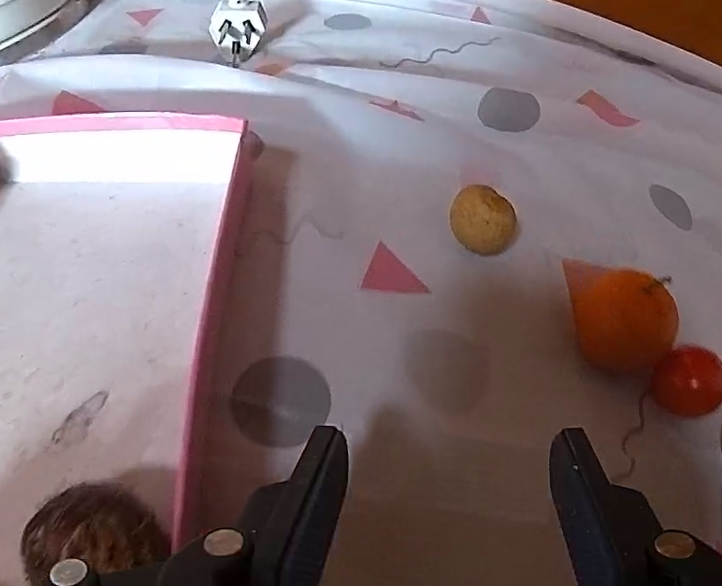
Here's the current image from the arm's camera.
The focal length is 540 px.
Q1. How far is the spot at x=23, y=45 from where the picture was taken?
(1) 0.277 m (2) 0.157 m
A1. 1

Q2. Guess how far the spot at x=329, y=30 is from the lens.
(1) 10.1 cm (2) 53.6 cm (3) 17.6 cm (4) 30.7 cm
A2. 4

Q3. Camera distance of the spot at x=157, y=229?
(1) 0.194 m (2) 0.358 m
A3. 1

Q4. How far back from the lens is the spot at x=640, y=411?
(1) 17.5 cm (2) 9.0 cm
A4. 1

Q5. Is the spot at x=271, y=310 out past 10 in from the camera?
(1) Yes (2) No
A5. 2

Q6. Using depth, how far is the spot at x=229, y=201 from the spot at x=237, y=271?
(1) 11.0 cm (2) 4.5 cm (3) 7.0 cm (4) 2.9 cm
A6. 4

